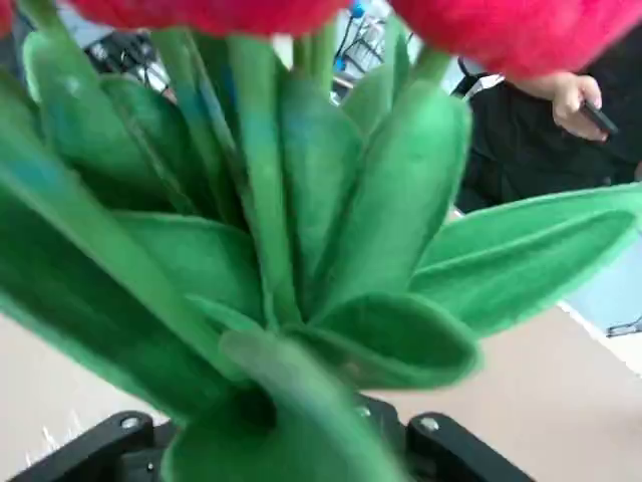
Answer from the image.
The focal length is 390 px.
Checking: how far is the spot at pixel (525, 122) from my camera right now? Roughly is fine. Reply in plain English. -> The spot at pixel (525, 122) appears at a camera distance of 963 millimetres.
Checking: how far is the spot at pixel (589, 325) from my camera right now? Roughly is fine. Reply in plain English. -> The spot at pixel (589, 325) appears at a camera distance of 782 millimetres.
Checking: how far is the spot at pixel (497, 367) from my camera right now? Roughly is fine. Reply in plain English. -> The spot at pixel (497, 367) appears at a camera distance of 698 millimetres.
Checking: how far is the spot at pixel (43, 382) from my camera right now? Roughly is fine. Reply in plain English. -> The spot at pixel (43, 382) appears at a camera distance of 513 millimetres.
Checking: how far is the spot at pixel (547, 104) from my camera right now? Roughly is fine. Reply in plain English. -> The spot at pixel (547, 104) appears at a camera distance of 906 millimetres.
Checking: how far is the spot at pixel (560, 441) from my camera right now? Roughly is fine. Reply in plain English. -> The spot at pixel (560, 441) appears at a camera distance of 693 millimetres.
